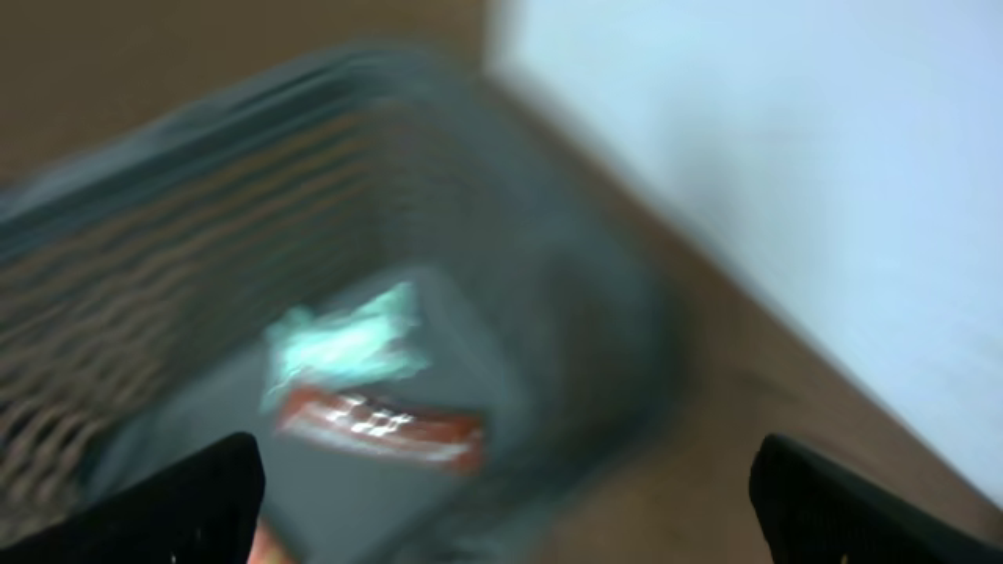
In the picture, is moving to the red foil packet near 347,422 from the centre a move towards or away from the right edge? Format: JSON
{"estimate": "away from"}

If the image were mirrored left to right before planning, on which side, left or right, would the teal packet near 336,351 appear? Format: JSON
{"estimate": "right"}

